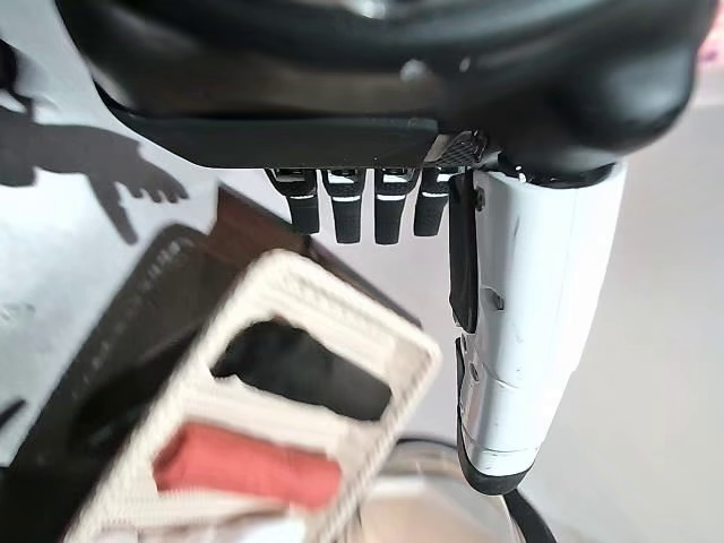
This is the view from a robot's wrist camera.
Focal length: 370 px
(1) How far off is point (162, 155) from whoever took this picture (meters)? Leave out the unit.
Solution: 0.431
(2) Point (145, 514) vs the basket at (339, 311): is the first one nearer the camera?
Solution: Yes.
